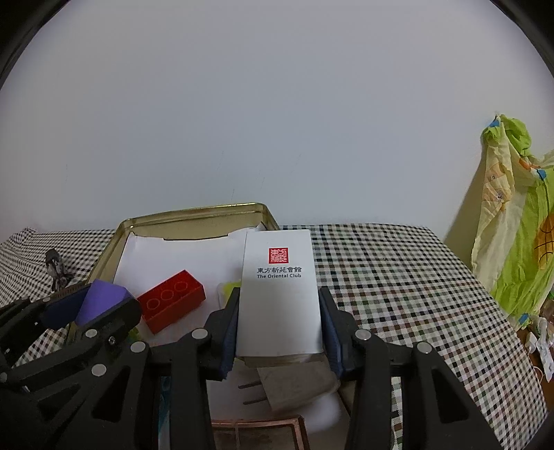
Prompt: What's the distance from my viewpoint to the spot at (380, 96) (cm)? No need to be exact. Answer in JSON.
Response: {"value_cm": 23}

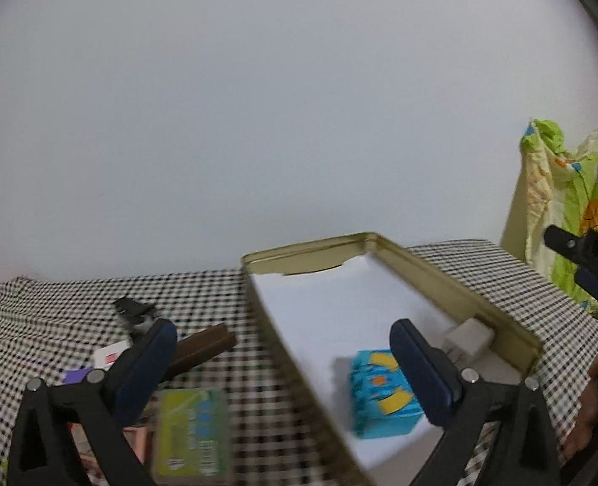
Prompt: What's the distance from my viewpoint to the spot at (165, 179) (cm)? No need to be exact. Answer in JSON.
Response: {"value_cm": 31}

